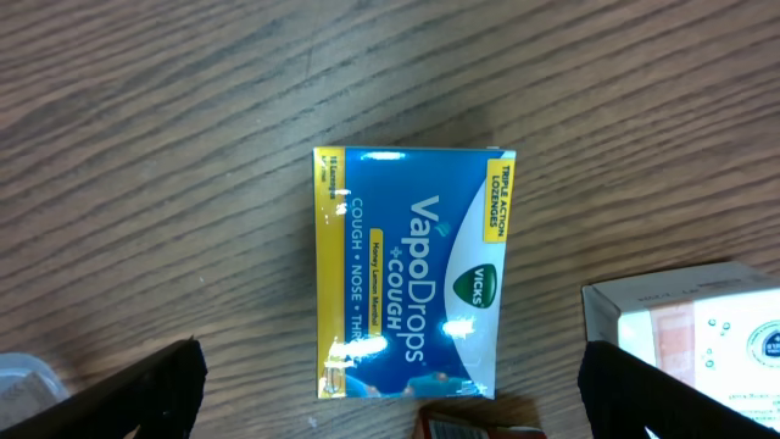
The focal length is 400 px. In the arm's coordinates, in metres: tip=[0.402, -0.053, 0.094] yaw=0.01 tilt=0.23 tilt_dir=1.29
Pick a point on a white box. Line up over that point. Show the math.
White box: at (691, 317)
Going straight down, the gripper lands at: (376, 268)
Error right in the image ≈ 0.134 m
Error up in the image ≈ -0.022 m
Image right, in the arm's axes = (cos(yaw), sin(yaw)) = (cos(0.01), sin(0.01)) = (1.000, 0.010)
Image up, in the arm's axes = (-sin(yaw), cos(yaw)) = (-0.010, 1.000)
Move = error right × image right + error up × image up = 0.134 × (1.000, 0.010) + (-0.022) × (-0.010, 1.000) = (0.134, -0.021) m
New position = tip + move = (0.402, -0.053) + (0.134, -0.021) = (0.536, -0.074) m
Distance to move = √(0.134² + (-0.021)²) = 0.136 m
Lined up to begin with (within 0.02 m)? 0.136 ≥ 0.02, so no
